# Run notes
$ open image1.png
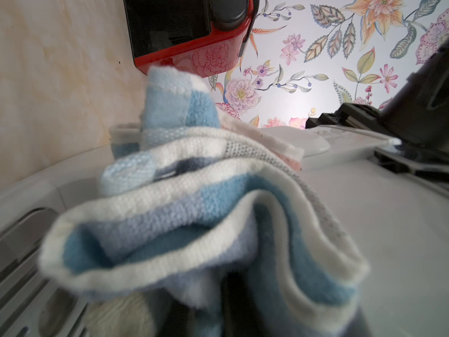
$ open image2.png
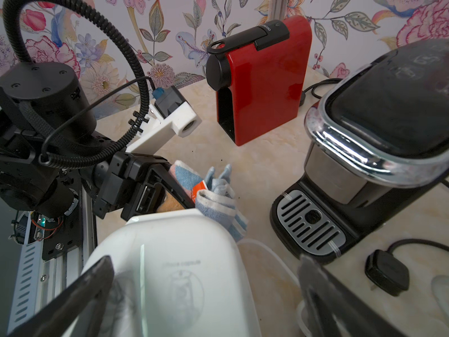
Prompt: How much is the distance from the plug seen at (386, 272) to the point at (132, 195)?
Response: 32.7 centimeters

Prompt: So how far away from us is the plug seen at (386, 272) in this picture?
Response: 26.8 centimeters

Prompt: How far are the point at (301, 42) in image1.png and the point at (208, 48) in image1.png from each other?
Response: 51.0 centimeters

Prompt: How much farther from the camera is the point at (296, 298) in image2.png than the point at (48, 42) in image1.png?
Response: 16.0 centimeters

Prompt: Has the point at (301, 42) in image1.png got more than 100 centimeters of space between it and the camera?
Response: no

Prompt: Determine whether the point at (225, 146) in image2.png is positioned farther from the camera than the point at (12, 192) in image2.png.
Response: yes

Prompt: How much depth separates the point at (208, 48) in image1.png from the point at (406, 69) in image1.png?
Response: 39.8 centimeters

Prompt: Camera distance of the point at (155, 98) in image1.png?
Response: 6.0 centimeters

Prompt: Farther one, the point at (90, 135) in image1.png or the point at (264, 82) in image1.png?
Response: the point at (264, 82) in image1.png

